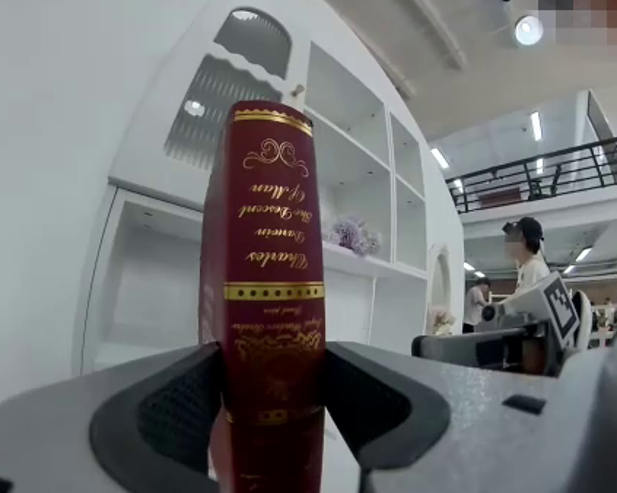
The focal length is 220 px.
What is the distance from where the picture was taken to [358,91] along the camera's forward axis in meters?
0.717

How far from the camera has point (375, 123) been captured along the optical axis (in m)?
0.795

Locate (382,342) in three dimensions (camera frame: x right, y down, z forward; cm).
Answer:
(33.4, 41.5, 92.8)

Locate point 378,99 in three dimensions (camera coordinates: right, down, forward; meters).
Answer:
(0.286, -0.554, 0.751)

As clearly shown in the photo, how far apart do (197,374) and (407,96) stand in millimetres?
6506

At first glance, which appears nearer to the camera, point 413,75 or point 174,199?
point 174,199

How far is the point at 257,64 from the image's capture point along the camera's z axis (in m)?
0.378

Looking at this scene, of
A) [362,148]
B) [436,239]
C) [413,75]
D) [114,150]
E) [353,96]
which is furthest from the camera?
[413,75]

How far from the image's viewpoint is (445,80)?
3.971 meters

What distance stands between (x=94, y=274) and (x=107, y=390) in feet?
0.862

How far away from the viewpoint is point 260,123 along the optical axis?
0.107 m

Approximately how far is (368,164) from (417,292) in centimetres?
53.8

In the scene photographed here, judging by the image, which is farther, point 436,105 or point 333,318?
point 436,105

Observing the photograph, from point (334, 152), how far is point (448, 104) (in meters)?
5.521

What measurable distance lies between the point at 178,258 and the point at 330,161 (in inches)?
21.05

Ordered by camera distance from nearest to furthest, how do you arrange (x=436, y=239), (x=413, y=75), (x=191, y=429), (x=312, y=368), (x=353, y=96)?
(x=191, y=429), (x=312, y=368), (x=353, y=96), (x=436, y=239), (x=413, y=75)

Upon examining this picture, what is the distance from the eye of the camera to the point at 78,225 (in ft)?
1.008

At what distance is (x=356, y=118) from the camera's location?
85.1 centimetres

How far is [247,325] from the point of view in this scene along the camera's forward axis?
92 mm

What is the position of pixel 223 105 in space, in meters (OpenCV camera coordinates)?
(-0.143, -0.255, 0.333)

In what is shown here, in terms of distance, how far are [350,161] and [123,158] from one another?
2.017 ft

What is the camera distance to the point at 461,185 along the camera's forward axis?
4.337 meters

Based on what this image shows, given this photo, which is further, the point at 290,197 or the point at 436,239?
the point at 436,239
